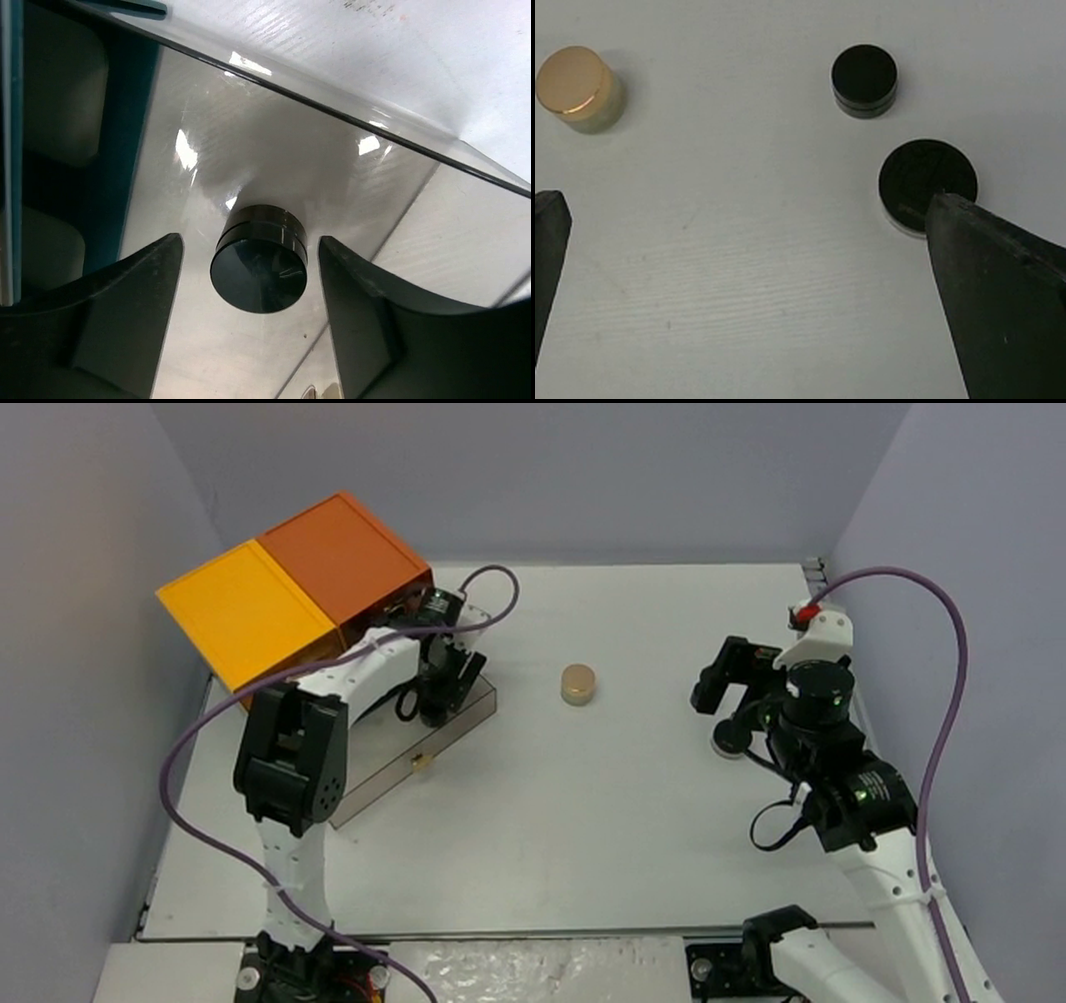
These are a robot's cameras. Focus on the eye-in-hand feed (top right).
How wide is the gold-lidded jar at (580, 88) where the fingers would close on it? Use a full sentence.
The gold-lidded jar at (580, 88) has a width of 6.9 cm.
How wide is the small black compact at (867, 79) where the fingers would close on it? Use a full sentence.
The small black compact at (867, 79) has a width of 4.4 cm.
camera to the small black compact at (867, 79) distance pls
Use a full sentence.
The distance from the camera to the small black compact at (867, 79) is 41.6 cm.
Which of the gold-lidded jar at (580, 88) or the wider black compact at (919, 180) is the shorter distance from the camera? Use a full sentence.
Of the gold-lidded jar at (580, 88) and the wider black compact at (919, 180), the camera is closer to the wider black compact.
